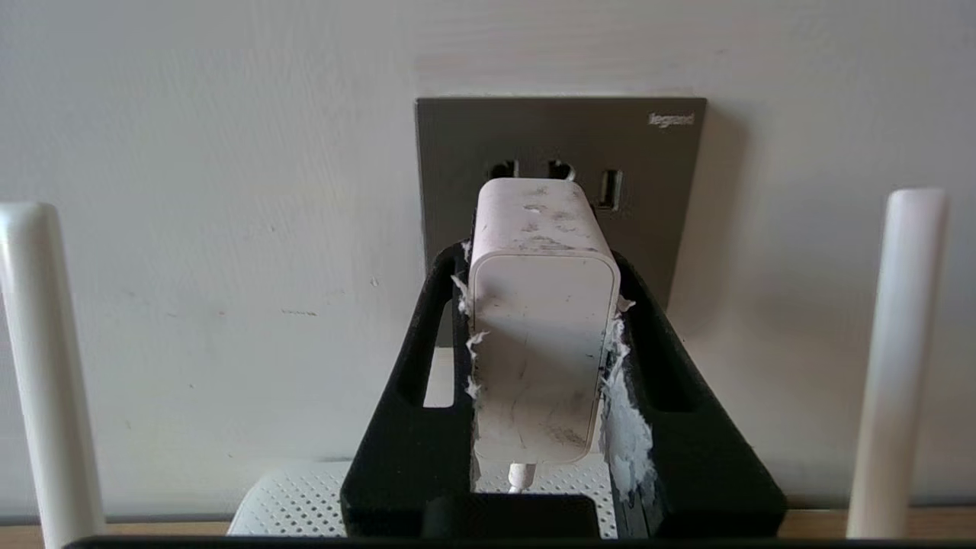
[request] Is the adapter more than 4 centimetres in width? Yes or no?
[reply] no
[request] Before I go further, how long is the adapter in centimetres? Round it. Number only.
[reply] 7
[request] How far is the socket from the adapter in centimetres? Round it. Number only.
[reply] 8
